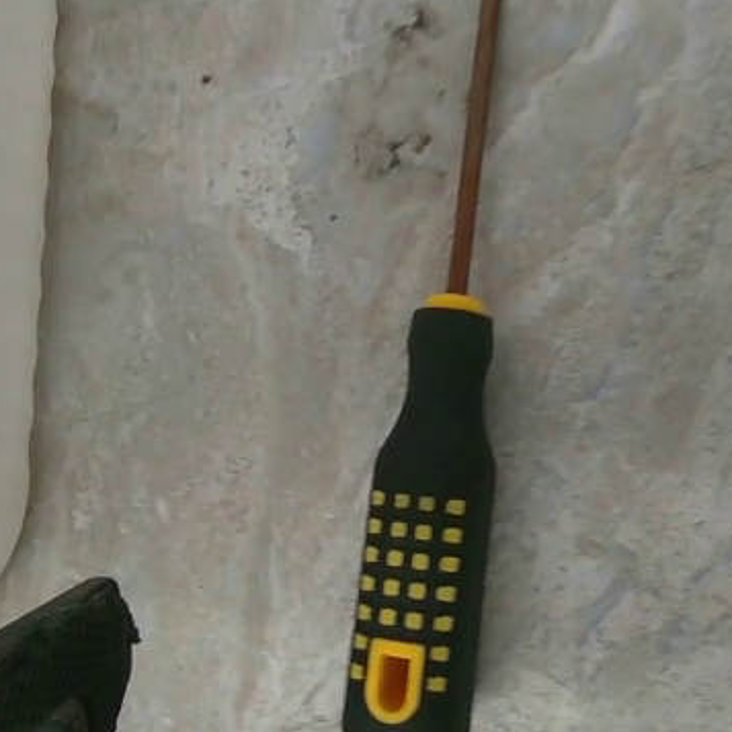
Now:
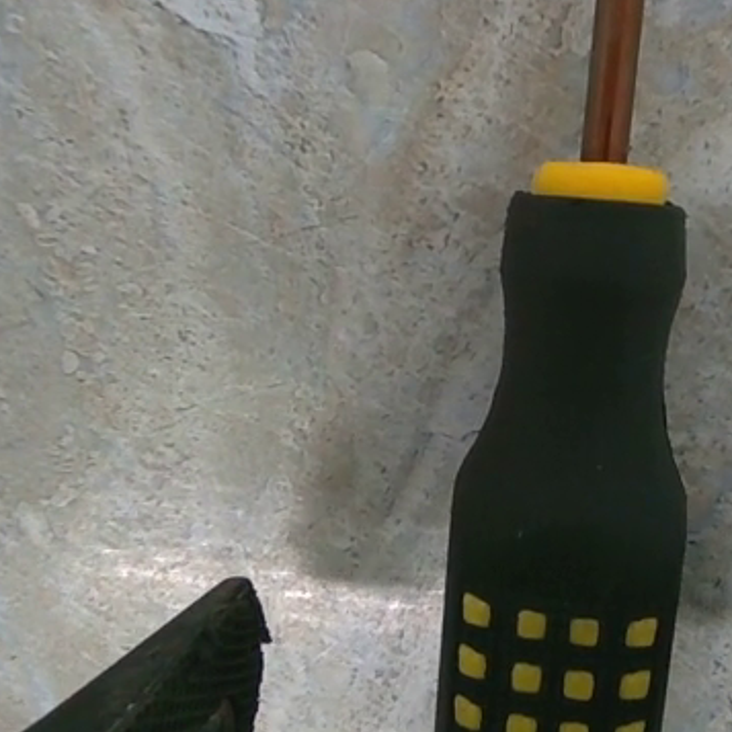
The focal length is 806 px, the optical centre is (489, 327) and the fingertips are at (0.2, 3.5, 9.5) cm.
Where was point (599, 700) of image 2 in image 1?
[433, 541]
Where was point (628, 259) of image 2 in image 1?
[465, 337]
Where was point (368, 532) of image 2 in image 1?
[343, 508]
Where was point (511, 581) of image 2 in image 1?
[394, 478]
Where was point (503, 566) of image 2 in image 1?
[393, 477]
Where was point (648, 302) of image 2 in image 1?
[474, 357]
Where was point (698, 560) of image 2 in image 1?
[521, 521]
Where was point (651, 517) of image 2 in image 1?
[463, 447]
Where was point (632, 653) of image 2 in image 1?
[450, 516]
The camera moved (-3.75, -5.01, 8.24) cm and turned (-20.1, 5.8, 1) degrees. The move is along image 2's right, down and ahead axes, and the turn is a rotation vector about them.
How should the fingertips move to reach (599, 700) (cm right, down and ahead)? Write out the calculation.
Match in image 1: (433, 541)
Lens distortion: small
With the camera's turn undone = (433, 541) rotated by (20.1, -5.8, -1) degrees = (353, 255)
Shift in y = 255 - 700 = -445 px
Pixels from centre = 255 - 327 = -72 px
Depth = (focal length * move down - pixels from centre * move ahead) / shift = (806 * (-5.01) - (-72) * 8.24) / (-445) = (-4038.06 - (-593.28)) / (-445) = -3444.78 / (-445) = 7.7 cm
Right of the camera = (x - centre x) * depth / focal length = (599 - 489) * 7.7 / 806 = 1.1 cm
Down from the camera = (y - centre y) * depth / focal length = (700 - 327) * 7.7 / 806 = 3.6 cm
Offset = (right, down, depth) - fingertips = (1.1, 3.6, 7.7) - (0.2, 3.5, 9.5) = (0.9, 0.1, -1.8) cm
Would the fingertips close on that exact spot? yes
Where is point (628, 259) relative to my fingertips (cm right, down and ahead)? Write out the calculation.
Match in image 1: (465, 337)
Lens distortion: small
With the camera's turn undone = (465, 337) rotated by (20.1, -5.8, -1) degrees = (376, 43)
Shift in x = 376 - 628 = -252 px
Pixels from centre = 376 - 489 = -113 px
Depth = (focal length * move right - pixels from centre * move ahead) / shift = (806 * (-3.75) - (-113) * 8.24) / (-252) = (-3022.5 - (-931.12)) / (-252) = -2091.38 / (-252) = 8.3 cm
Right of the camera = (x - centre x) * depth / focal length = (628 - 489) * 8.3 / 806 = 1.4 cm
Down from the camera = (y - centre y) * depth / focal length = (259 - 327) * 8.3 / 806 = -0.7 cm
Offset = (right, down, depth) - fingertips = (1.4, -0.7, 8.3) - (0.2, 3.5, 9.5) = (1.2, -4.2, -1.2) cm
Would the fingertips close on that exact spot? no
